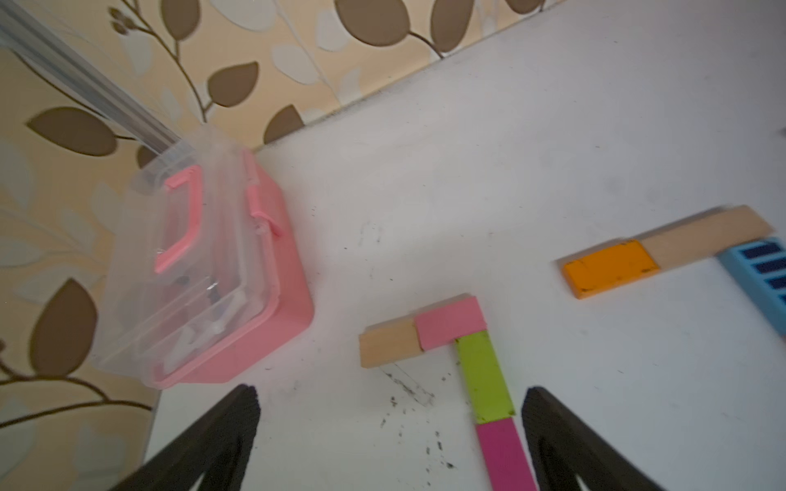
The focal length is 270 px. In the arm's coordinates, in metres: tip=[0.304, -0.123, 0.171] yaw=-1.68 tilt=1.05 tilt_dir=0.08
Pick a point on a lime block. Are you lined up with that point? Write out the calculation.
Lime block: pixel (484, 377)
Spot straight below the gripper: (454, 412)
Gap right in the picture ≈ 0.029 m
Gap up in the picture ≈ 0.022 m
Picture right, in the arm's axes = (cos(yaw), sin(yaw)) = (cos(-1.68), sin(-1.68)) = (-0.109, -0.994)
Picture up, in the arm's axes = (-sin(yaw), cos(yaw)) = (0.994, -0.109)
Move = gap right * picture right + gap up * picture up = 0.029 * (-0.109, -0.994) + 0.022 * (0.994, -0.109) = (0.019, -0.031) m
Goal = tip + move = (0.304, -0.123) + (0.019, -0.031) = (0.323, -0.154) m
Length of the move = sqrt(0.019^2 + (-0.031)^2) = 0.036 m
Lined up (within 0.02 m)? 0.036 >= 0.02, so no
